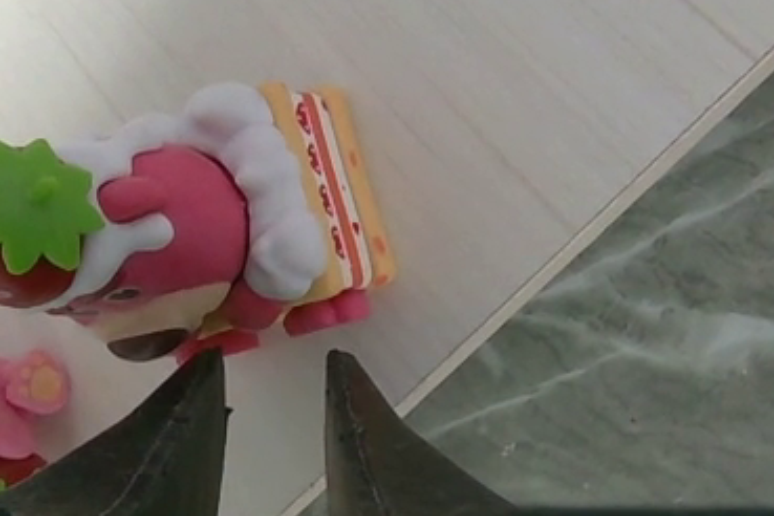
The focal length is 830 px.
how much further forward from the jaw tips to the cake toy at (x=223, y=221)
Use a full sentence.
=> The cake toy at (x=223, y=221) lies ahead of the gripper tips, along the gripper axis, by 0.005m.
